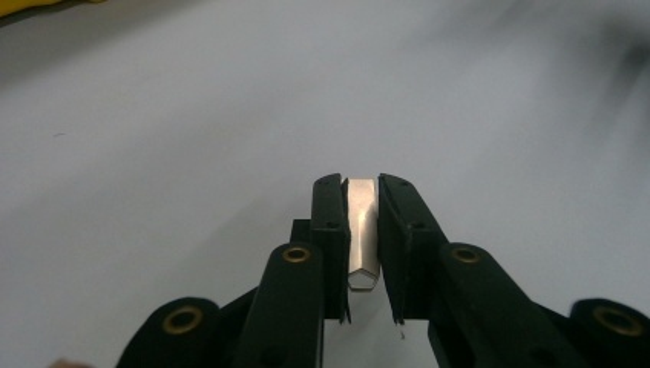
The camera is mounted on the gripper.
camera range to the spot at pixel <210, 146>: 156 mm.
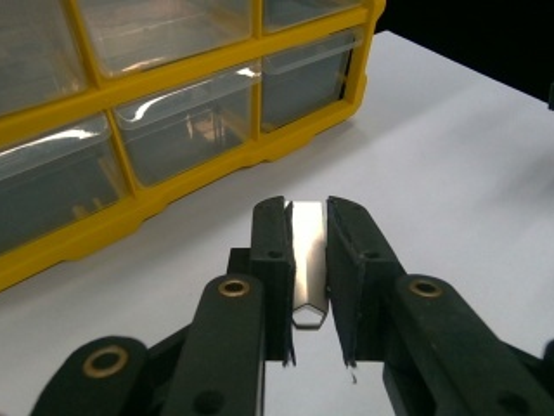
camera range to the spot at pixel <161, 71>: 239 mm.
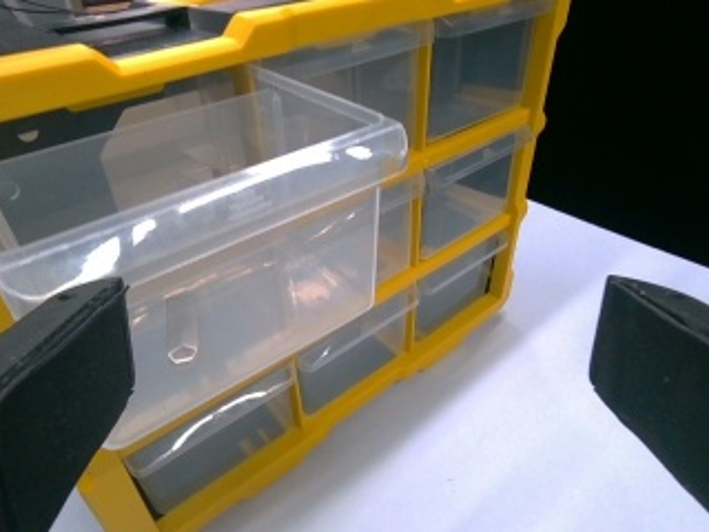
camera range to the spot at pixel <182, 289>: 145 mm.
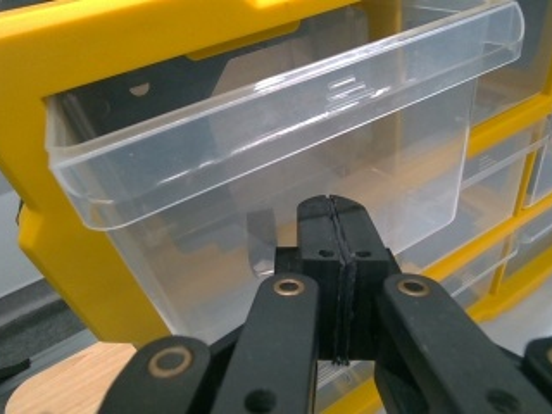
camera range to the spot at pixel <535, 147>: 219 mm.
